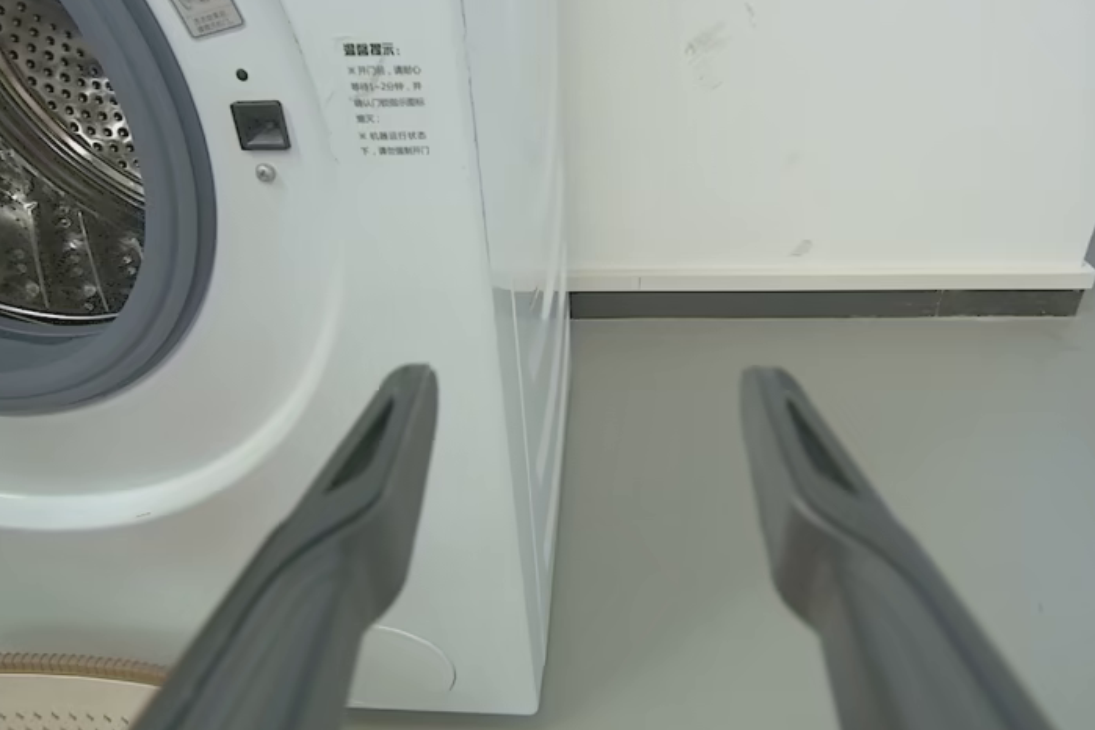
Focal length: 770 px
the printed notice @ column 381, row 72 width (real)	32 mm
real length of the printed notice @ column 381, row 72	46 mm
